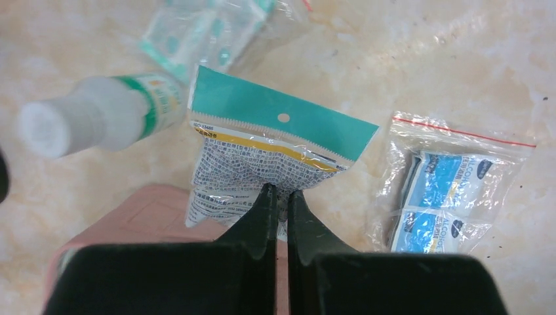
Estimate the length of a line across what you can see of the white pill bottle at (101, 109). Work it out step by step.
Real span ≈ 4.3 cm
Edge pixels: (98, 76), (106, 149)
Apparent span = sqrt((106 - 98)^2 + (149 - 76)^2) = 73 px
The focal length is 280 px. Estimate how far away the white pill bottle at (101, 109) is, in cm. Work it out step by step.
Depth = focal length * real span / apparent span = 280 * 4.3 / 73 = 16.5 cm
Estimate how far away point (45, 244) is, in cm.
31.0
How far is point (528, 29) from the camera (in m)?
0.168
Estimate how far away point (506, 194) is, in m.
0.202
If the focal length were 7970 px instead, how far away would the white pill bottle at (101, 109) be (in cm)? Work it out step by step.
Depth = focal length * real span / apparent span = 7970 * 4.3 / 73 = 469.5 cm
